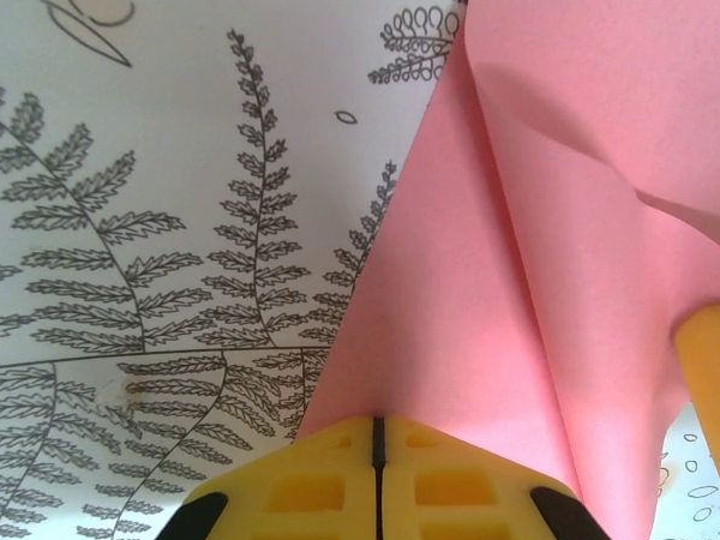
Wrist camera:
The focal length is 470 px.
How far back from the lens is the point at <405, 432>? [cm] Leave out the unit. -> 8.2
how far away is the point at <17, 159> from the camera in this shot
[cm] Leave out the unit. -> 6.1
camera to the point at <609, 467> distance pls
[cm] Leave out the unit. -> 10.5
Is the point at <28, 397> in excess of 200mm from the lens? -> no
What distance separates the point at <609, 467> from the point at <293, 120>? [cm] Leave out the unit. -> 10.2
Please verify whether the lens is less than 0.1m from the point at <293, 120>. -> yes
